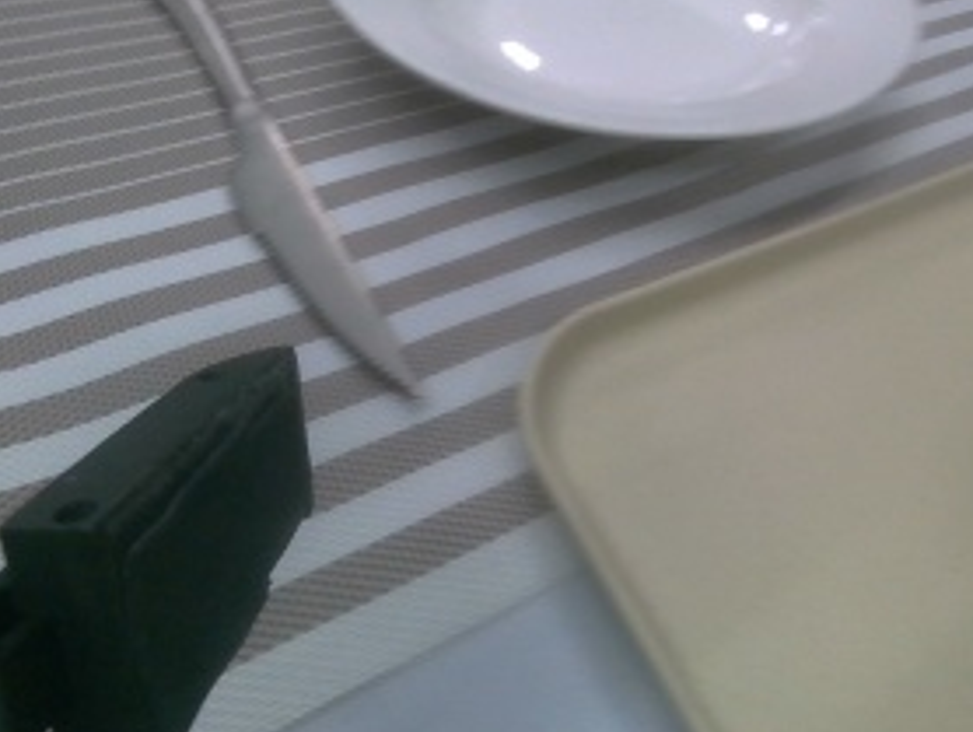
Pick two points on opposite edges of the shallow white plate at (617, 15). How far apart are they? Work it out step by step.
Real size ~ 18.8 cm
Edges: (351, 24), (915, 24)
Size in the image = 915 - 351 = 564 px
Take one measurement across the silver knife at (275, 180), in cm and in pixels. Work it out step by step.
Real size ~ 2.2 cm
Edges: (236, 203), (300, 167)
Size in the image = sqrt((300 - 236)**2 + (203 - 167)**2) = 73 px
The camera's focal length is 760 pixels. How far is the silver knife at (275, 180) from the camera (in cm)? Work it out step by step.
Depth = focal length * real size / size in the image = 760 * 2.2 / 73 = 22.9 cm
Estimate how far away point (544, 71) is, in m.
0.269
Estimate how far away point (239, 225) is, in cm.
21.4
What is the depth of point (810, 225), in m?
0.223
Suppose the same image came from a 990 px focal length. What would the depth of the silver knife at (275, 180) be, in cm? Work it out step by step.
Depth = focal length * real size / size in the image = 990 * 2.2 / 73 = 29.8 cm
